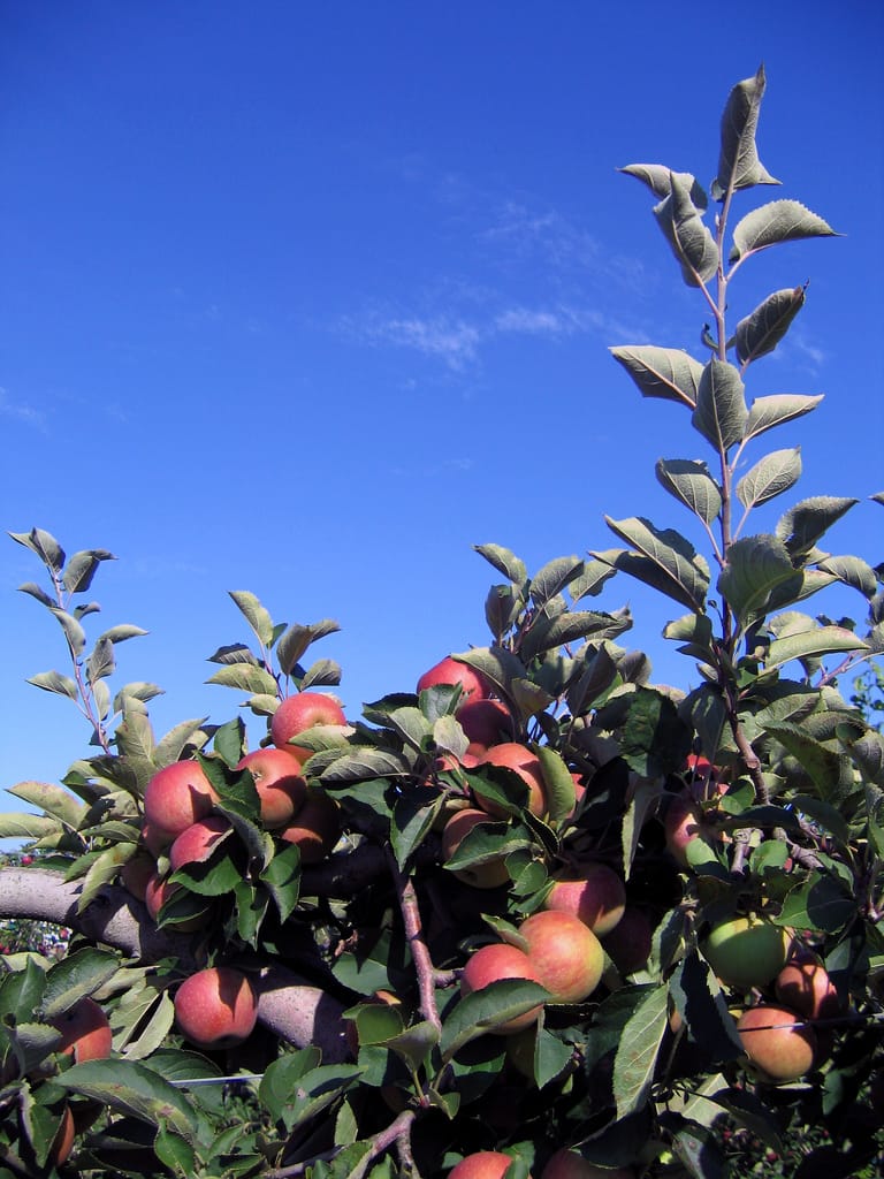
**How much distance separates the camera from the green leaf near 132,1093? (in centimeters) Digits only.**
105.4

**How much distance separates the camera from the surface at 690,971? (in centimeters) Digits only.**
101.9

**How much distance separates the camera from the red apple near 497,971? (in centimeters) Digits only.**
104.6

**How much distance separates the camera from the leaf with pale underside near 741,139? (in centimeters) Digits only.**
109.4

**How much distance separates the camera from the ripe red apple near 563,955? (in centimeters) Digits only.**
105.5

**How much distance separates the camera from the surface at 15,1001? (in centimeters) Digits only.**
109.5

